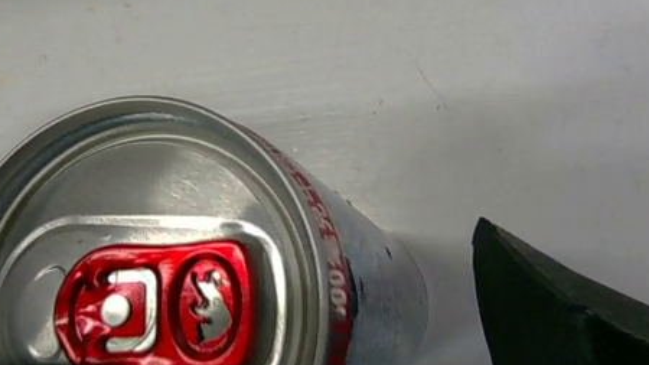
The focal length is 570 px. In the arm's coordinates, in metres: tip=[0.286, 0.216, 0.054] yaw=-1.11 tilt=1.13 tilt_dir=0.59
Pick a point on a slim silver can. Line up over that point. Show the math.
Slim silver can: at (136, 302)
Spot straight below the gripper: (314, 239)
Gap right in the image ≈ 0.000 m
Gap up in the image ≈ -0.017 m
Image right, in the arm's axes = (cos(yaw), sin(yaw)) = (cos(-1.11), sin(-1.11)) = (0.445, -0.896)
Image up, in the arm's axes = (-sin(yaw), cos(yaw)) = (0.896, 0.445)
Move = gap right × image right + gap up × image up = 0.000 × (0.445, -0.896) + (-0.017) × (0.896, 0.445) = (-0.015, -0.008) m
Goal = tip + move = (0.286, 0.216) + (-0.015, -0.008) = (0.271, 0.208) m
Length of the move = √((-0.015)² + (-0.008)²) = 0.017 m
Already lined up (within 0.02 m)? 0.017 < 0.02, so yes
